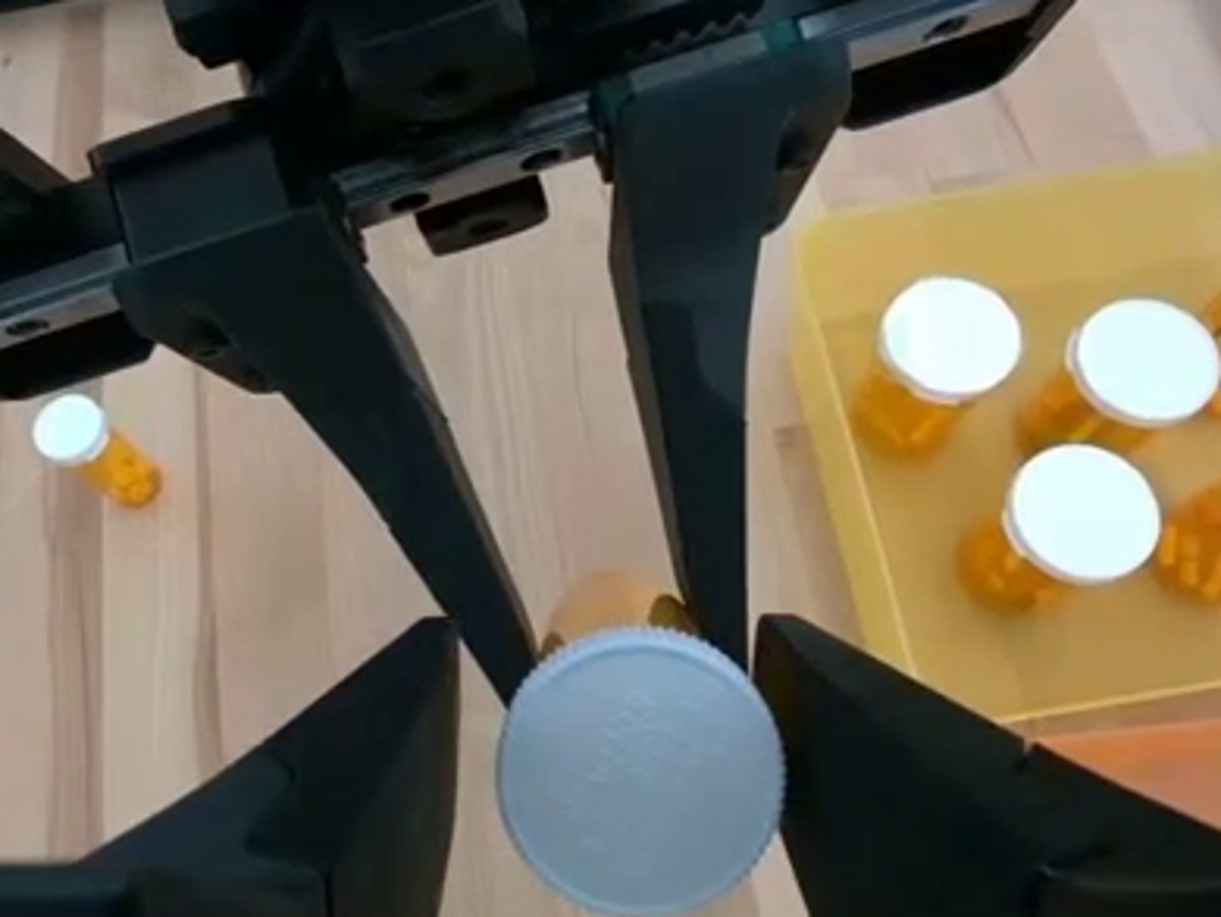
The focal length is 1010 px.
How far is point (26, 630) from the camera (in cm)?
41.0
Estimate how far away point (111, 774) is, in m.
0.386
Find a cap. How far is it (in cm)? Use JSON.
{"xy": [643, 768], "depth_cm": 8.9}
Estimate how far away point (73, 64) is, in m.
0.515
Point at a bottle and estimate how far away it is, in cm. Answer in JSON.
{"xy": [950, 333], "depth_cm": 34.3}
